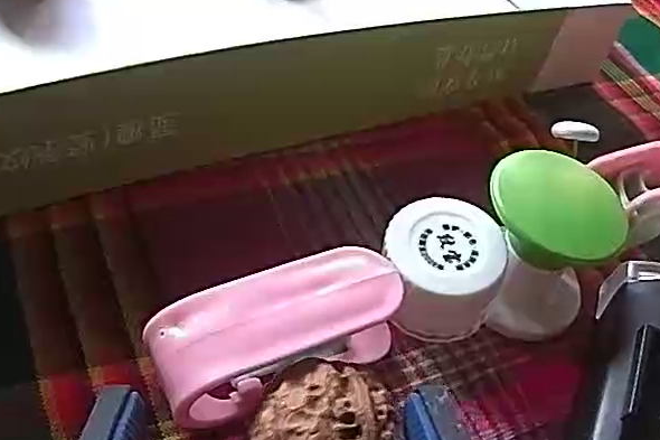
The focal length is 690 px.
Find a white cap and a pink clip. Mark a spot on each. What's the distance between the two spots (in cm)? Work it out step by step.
White cap: at (444, 260), depth ≈ 14.0 cm
Pink clip: at (274, 316), depth ≈ 12.3 cm
Gap in the image plane ≈ 3.6 cm
Depth gap = 14.0 - 12.3 = 1.7 cm
Straight-line distance = √(gap in the image plane² + depth gap²) = √(3.6² + 1.7²) = 4.0 cm
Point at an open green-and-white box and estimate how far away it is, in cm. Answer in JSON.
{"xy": [6, 170], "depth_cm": 14.3}
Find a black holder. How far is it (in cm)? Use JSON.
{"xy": [638, 411], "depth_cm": 11.9}
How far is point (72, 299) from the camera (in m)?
0.14
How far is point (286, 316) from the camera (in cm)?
12.3
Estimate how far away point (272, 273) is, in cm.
12.8
